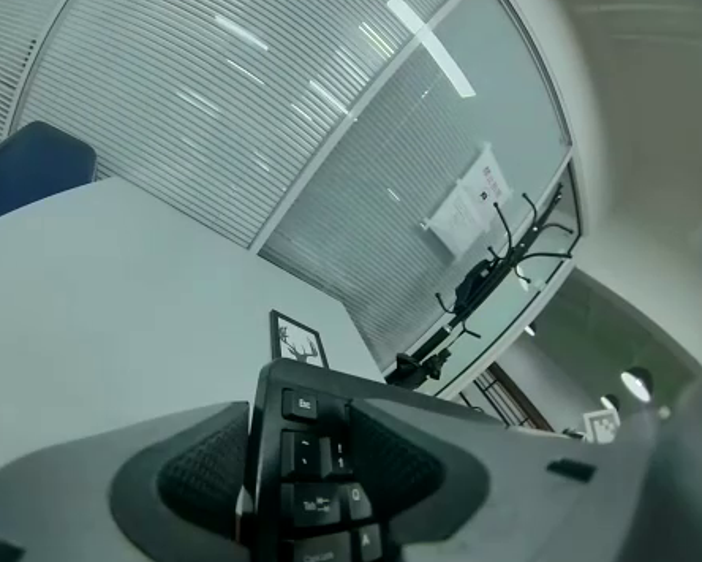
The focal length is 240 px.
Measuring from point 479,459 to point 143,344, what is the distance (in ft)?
1.210

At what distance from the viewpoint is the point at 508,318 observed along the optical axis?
72.16 inches

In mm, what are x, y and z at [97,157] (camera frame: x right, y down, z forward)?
(-783, -409, 433)

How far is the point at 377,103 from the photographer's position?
726 millimetres

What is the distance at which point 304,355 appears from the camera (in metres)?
0.514

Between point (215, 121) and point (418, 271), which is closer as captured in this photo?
point (215, 121)

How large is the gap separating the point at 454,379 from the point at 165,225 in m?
2.242

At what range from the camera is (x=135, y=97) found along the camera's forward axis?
0.412 metres

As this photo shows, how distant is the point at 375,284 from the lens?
1107 mm

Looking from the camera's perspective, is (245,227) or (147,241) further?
(245,227)

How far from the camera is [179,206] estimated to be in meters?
0.632

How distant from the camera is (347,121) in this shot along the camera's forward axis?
2.309 feet

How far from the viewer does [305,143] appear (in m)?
0.704

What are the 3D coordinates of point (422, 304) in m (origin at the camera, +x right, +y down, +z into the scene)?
(0.387, 0.126, 1.289)

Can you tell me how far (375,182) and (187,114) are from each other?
686mm

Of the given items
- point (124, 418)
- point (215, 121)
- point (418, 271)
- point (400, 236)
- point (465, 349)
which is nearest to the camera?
point (124, 418)

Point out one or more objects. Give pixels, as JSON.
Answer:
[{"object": "keyboard", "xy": [310, 540]}]

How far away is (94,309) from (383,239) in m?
0.957
